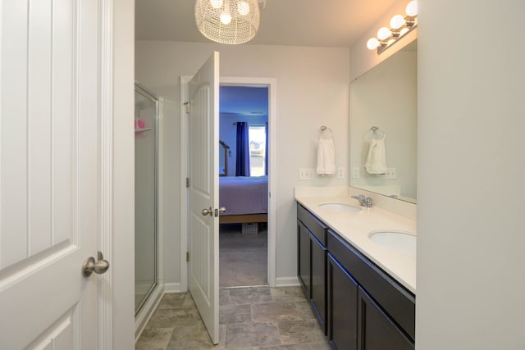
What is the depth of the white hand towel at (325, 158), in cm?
239.3
